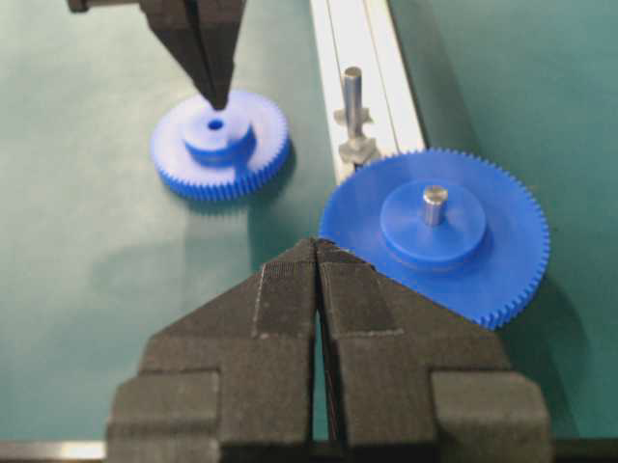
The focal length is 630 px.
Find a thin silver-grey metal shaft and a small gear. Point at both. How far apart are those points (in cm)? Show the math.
Thin silver-grey metal shaft: at (435, 195), depth ~ 30.8 cm
Small gear: at (210, 154), depth ~ 41.0 cm
Gap in the image plane ~ 13.0 cm
Depth gap = 41.0 - 30.8 = 10.2 cm
Total distance = sqrt(gap in the image plane**2 + depth gap**2) = sqrt(13.0**2 + 10.2**2) = 16.5 cm
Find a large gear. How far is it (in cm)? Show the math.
Position in the image: (479, 264)
Edges: (355, 174), (543, 275)
Size in the image = sqrt((543 - 355)**2 + (275 - 174)**2) = 213 px
Physical size ~ 11.5 cm
Depth = focal length * physical size / size in the image = 630 * 11.5 / 213 = 34.0 cm
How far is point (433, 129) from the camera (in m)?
0.44
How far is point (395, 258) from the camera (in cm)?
31.9
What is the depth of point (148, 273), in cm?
38.6
